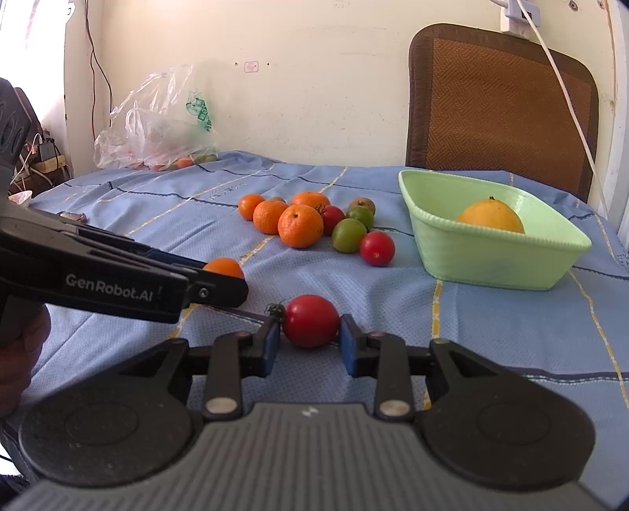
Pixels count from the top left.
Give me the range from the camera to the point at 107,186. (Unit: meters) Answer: approximately 0.427 m
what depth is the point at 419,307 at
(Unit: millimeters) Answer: approximately 181 mm
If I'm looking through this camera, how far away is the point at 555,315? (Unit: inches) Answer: approximately 6.4 in
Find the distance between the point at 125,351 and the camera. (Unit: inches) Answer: approximately 5.6 in
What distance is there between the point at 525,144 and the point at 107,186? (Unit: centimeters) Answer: approximately 73.8 cm
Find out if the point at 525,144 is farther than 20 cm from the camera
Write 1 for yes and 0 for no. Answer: 1
